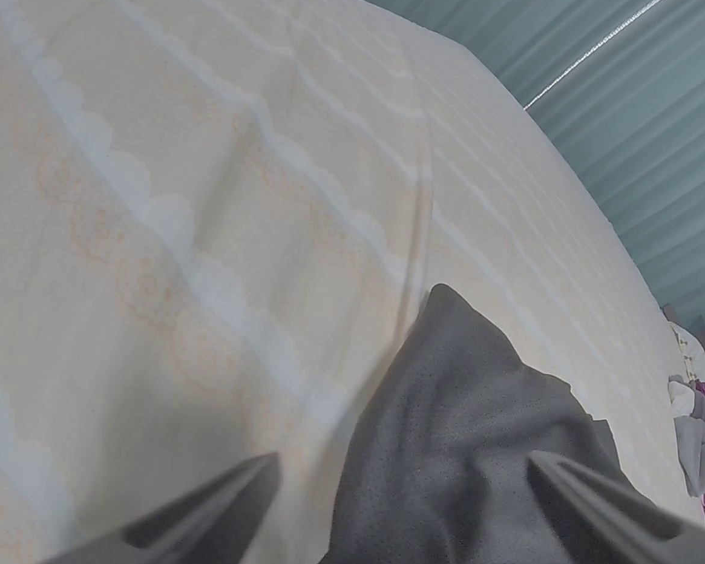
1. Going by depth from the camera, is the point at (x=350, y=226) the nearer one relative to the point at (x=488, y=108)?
yes
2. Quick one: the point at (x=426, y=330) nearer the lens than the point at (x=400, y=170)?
yes
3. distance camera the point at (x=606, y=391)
Looks like 0.235 m.
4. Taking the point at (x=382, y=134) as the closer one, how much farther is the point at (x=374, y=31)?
That's about 0.169 m.
